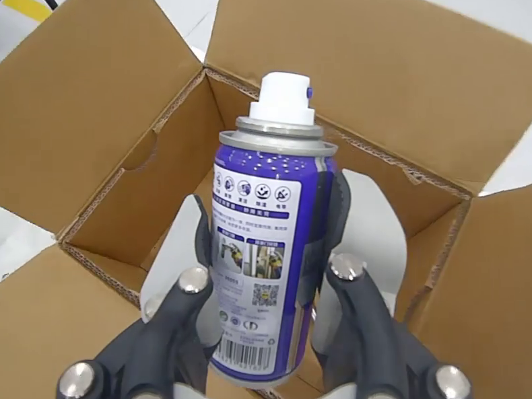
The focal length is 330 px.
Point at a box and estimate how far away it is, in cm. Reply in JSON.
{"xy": [369, 48], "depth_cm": 27.7}
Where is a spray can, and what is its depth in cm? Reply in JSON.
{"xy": [268, 239], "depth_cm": 9.9}
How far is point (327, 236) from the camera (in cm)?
10.7
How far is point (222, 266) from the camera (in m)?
0.11
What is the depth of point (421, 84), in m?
0.27
